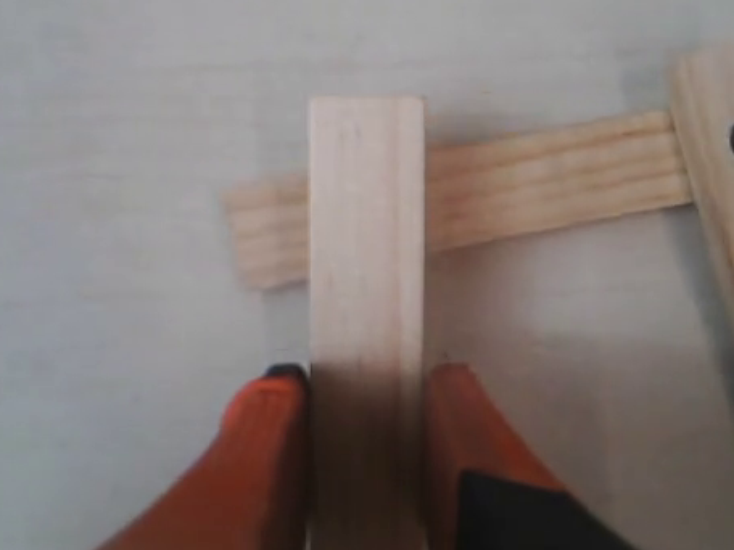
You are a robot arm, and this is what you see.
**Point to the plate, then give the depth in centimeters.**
The camera can't see the plate from here.

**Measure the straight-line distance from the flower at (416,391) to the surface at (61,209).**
I don't see the flower anywhere in the frame.

**What's the z-distance of the table at (44,55) from the camera?**
13.7 cm.

